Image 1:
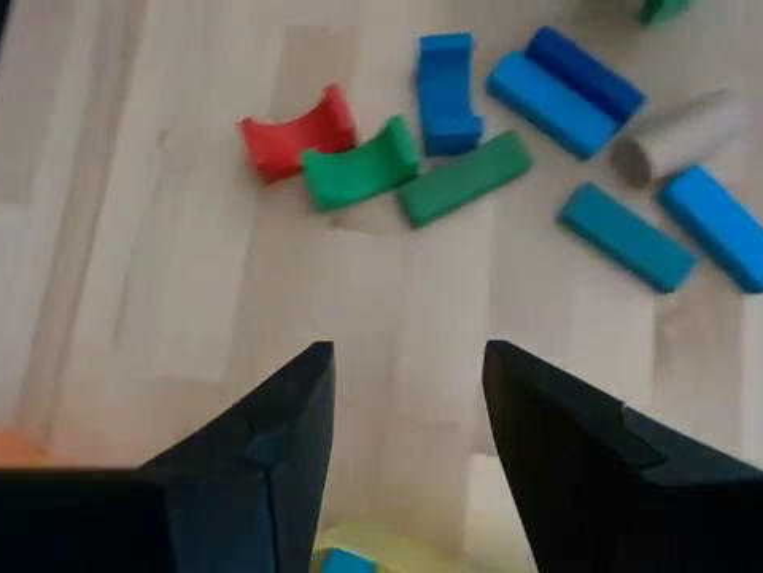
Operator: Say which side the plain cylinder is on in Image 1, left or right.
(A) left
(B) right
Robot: B
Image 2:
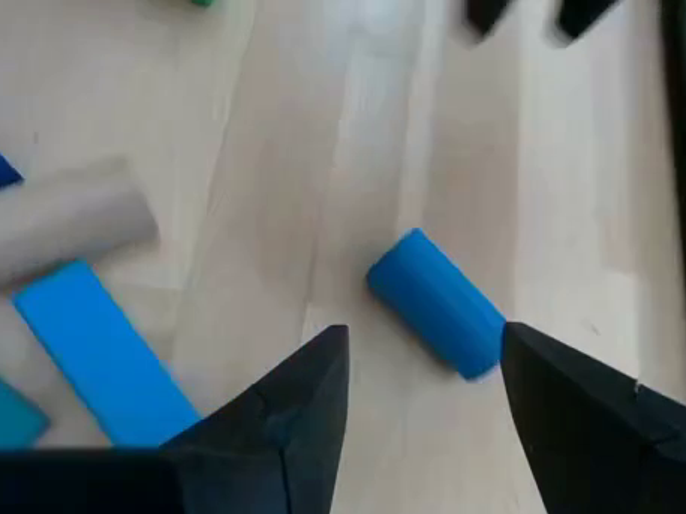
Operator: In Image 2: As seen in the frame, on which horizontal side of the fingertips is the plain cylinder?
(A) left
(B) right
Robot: A
